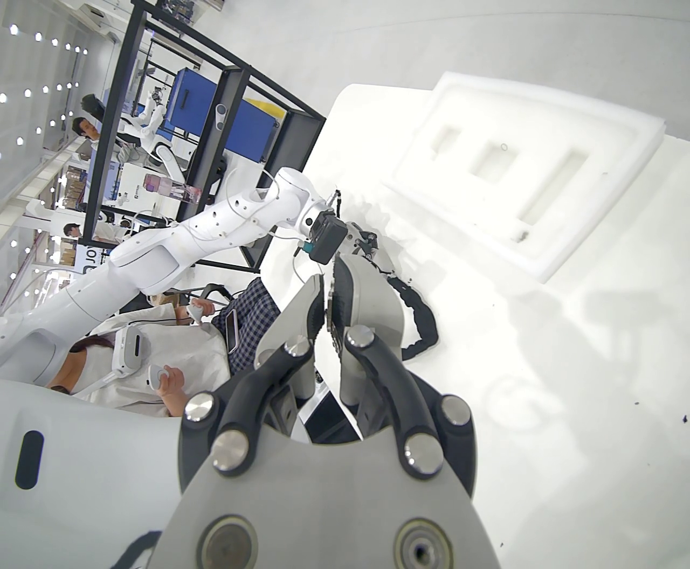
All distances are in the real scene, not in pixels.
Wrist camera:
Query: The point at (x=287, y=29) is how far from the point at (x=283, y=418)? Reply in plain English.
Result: Around 323.3 cm, point to point.
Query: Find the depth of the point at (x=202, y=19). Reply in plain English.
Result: The point at (x=202, y=19) sits about 411.2 cm away.
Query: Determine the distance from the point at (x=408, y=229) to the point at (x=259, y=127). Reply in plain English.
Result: Straight line: 200.0 cm.
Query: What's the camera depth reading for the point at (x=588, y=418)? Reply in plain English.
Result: Maybe 26.4 cm.
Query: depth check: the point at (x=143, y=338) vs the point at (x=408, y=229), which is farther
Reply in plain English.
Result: The more distant is the point at (x=143, y=338).
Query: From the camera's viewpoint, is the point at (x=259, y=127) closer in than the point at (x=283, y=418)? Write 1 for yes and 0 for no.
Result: 0
